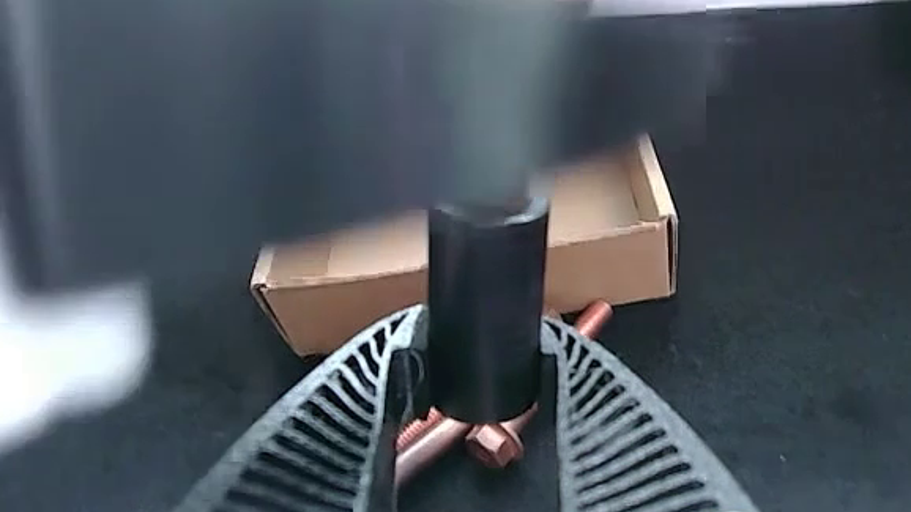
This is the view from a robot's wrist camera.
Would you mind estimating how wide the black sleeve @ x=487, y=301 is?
Maybe 19 millimeters.
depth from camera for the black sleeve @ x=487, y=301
Depth: 115 millimeters.
